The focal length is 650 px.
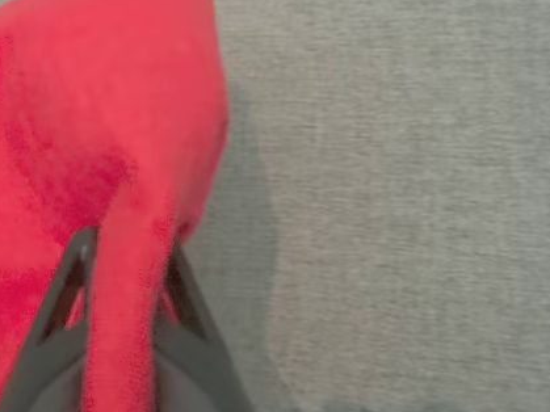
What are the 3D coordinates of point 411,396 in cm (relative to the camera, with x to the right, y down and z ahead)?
(3.1, 4.5, 16.7)

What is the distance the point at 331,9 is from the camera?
0.659 ft

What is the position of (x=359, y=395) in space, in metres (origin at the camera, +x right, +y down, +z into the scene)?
(0.019, 0.045, 0.166)

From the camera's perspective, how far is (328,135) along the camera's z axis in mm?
187

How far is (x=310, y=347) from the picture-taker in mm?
169

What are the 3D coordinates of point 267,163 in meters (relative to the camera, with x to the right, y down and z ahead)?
(-0.002, -0.012, 0.184)

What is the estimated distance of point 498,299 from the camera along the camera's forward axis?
17.5 centimetres

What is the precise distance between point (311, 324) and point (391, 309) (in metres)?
0.02

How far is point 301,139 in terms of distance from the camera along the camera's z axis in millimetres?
187

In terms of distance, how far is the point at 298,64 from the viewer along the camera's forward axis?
19.4 cm

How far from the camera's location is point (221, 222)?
0.18 metres

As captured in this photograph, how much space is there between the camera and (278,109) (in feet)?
0.62

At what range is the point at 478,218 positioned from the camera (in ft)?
0.59
